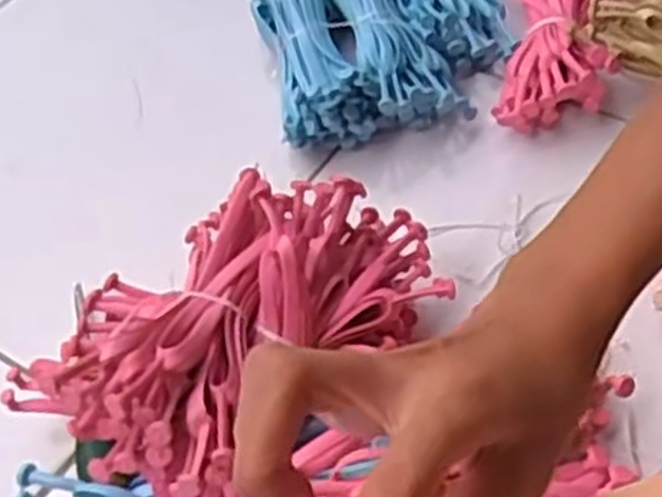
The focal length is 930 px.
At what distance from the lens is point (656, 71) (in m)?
0.665

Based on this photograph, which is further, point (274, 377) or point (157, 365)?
point (157, 365)

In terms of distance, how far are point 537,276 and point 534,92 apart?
392 mm

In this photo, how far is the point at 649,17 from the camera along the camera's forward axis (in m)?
0.657

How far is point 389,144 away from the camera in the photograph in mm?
716

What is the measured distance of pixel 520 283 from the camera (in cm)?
32.2

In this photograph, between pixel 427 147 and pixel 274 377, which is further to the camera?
pixel 427 147

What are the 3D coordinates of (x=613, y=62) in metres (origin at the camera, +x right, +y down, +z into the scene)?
(0.209, -0.137, 0.670)

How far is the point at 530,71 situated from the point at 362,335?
0.261m

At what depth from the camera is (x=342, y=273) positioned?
56.3cm

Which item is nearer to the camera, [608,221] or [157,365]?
[608,221]

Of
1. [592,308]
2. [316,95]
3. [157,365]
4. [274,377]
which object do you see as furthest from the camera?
[316,95]

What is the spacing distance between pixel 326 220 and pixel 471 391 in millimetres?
317

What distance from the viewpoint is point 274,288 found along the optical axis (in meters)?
0.550

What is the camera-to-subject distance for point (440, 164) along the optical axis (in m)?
0.732

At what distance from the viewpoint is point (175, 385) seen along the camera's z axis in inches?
19.79

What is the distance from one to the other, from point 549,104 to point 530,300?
15.39 inches

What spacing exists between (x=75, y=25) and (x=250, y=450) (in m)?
0.778

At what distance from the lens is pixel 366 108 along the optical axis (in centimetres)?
69.0

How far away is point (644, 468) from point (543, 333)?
0.287 metres

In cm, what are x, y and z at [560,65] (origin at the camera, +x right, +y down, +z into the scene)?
(17.2, -13.7, 68.1)

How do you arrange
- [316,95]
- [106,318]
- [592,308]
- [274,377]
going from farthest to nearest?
[316,95]
[106,318]
[592,308]
[274,377]

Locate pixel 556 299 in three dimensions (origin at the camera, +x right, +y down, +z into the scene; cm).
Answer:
(7.4, 1.7, 30.4)
